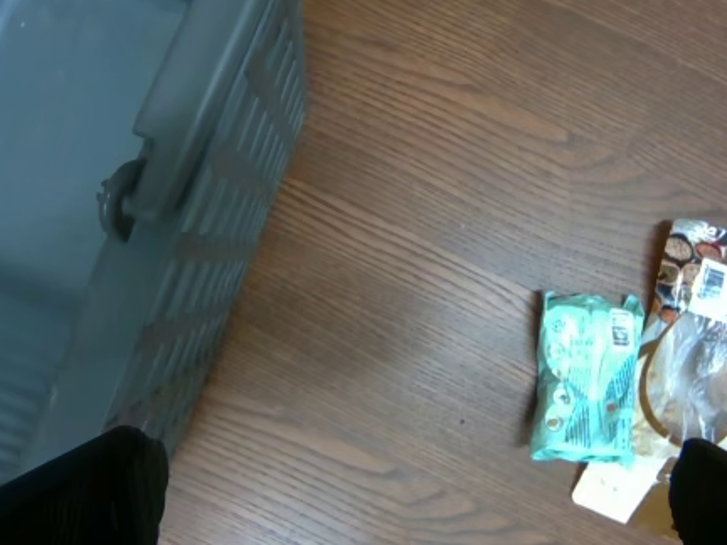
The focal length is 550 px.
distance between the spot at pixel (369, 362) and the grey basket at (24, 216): 26.1 centimetres.
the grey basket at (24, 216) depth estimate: 39.7 centimetres.
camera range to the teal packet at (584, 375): 37.7 centimetres.
